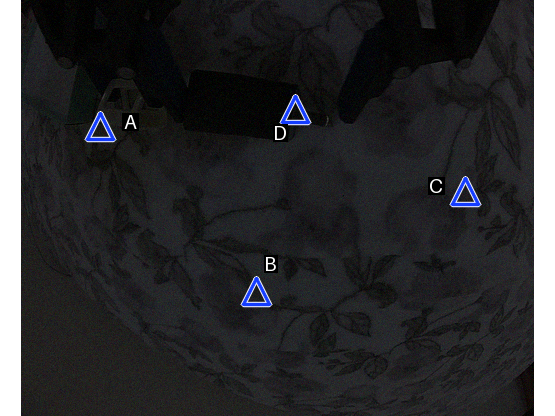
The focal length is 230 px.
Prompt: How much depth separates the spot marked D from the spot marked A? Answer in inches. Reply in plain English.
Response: The difference in camera distance, the spot marked A minus the spot marked D, is 2.0 inches.

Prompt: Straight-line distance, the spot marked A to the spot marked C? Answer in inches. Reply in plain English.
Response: The segment joining the spot marked A and the spot marked C has a length of 11.5 inches.

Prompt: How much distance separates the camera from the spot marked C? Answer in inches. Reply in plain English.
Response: From where the picture was taken, the spot marked C is about 4.7 inches away.

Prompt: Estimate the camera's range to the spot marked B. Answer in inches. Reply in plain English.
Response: From the viewpoint of this photo, the spot marked B is 6.8 inches away.

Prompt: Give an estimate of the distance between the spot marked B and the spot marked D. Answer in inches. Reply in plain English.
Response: The spot marked B and the spot marked D are 5.2 inches apart.

